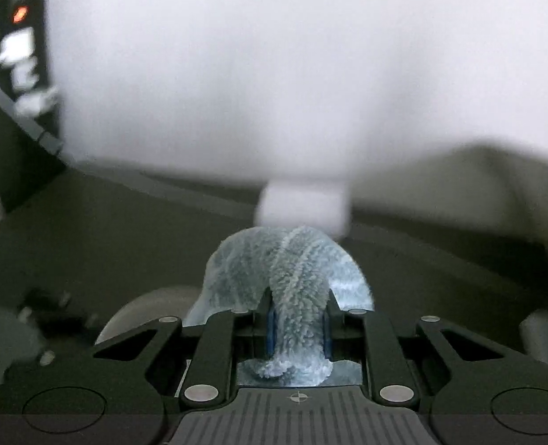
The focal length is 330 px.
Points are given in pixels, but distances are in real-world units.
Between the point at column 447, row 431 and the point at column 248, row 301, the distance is 10 cm.
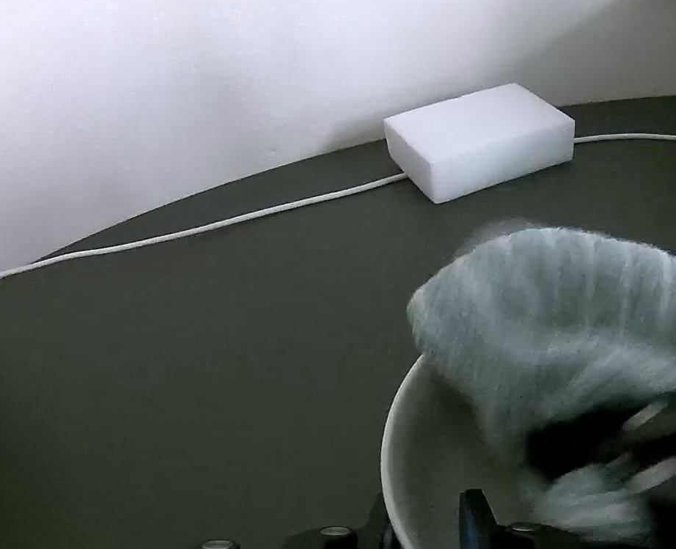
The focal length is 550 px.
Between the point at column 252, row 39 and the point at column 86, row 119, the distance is 14 cm.
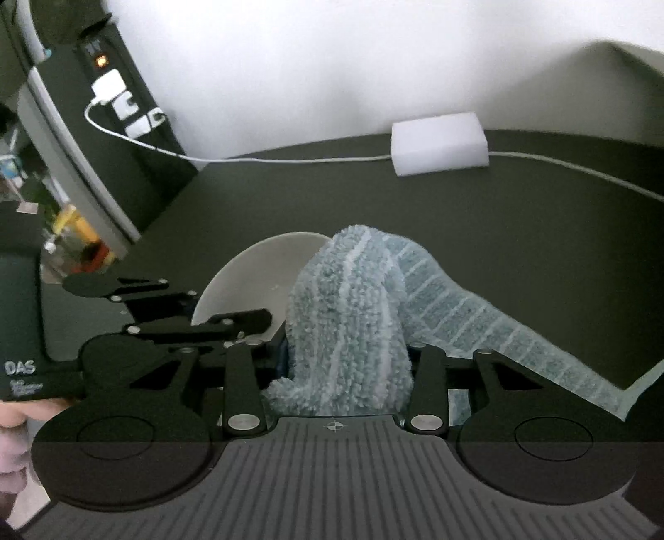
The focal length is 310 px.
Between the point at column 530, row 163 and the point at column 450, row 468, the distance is 33 cm.
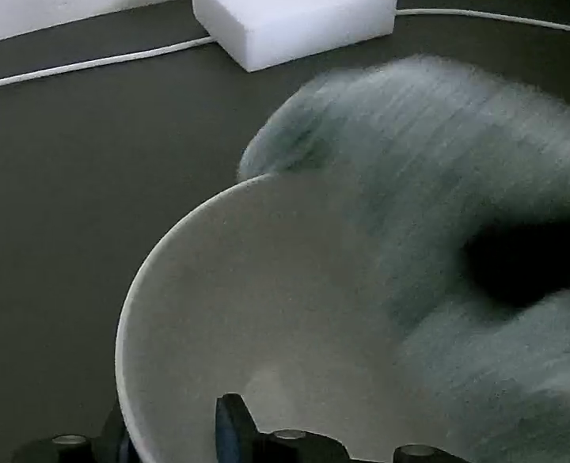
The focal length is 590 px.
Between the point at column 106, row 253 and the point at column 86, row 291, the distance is 2 cm.
